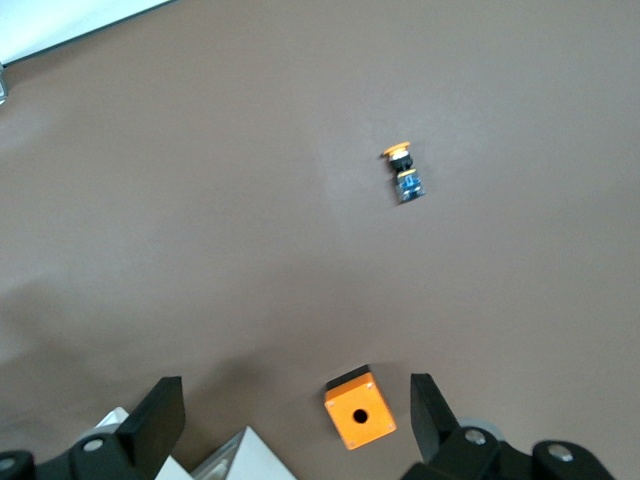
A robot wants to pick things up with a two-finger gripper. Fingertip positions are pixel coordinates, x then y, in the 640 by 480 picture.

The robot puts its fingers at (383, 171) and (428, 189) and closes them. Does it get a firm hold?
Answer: Yes

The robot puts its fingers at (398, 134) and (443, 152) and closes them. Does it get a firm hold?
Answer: No

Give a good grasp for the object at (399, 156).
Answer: [[386, 178], [419, 167]]

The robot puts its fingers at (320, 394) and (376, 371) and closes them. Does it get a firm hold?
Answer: Yes

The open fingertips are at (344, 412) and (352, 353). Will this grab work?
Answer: No

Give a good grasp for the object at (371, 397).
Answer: [[323, 392], [385, 389]]

